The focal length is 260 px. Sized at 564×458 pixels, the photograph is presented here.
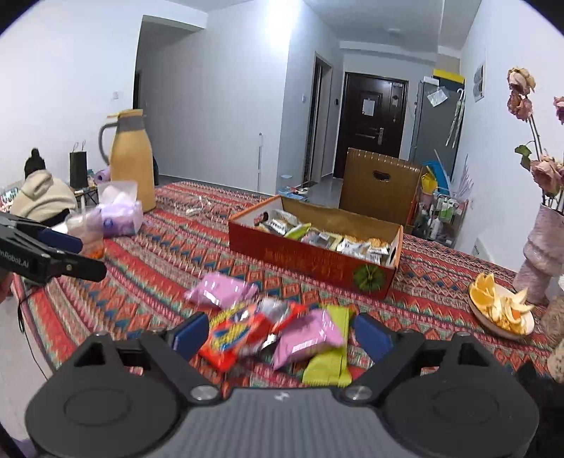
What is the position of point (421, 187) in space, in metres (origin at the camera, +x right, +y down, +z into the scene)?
(1.409, -0.687, 2.363)

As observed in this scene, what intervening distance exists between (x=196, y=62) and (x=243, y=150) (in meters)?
1.550

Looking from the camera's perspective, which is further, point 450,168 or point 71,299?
point 450,168

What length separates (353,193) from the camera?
1.277m

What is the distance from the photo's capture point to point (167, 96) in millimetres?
3174

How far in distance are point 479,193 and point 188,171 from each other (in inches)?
140.49

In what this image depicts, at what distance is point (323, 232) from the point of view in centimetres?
64.2

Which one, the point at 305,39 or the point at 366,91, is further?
the point at 366,91

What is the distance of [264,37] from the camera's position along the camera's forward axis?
225.7 centimetres

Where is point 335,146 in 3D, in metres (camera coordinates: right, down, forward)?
(0.958, -2.023, 4.547)

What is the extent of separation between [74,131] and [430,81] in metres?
3.760

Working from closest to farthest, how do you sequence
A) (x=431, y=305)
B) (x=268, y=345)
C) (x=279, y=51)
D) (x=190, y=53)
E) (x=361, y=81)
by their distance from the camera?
(x=268, y=345), (x=431, y=305), (x=279, y=51), (x=190, y=53), (x=361, y=81)

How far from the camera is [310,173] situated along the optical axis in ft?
13.278

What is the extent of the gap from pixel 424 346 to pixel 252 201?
30.95 inches

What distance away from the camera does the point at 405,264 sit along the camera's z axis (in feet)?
1.810

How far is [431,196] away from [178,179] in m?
3.411

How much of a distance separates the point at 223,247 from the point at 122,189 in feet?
1.049

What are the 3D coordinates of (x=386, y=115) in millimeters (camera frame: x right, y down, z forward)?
(1823, -2458, 3914)

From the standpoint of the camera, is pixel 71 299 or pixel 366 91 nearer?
pixel 71 299

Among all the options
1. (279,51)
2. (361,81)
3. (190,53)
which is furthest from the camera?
(361,81)

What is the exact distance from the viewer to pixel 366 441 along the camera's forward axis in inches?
1.57

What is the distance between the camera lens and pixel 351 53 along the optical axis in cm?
358.8

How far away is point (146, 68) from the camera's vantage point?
3109mm
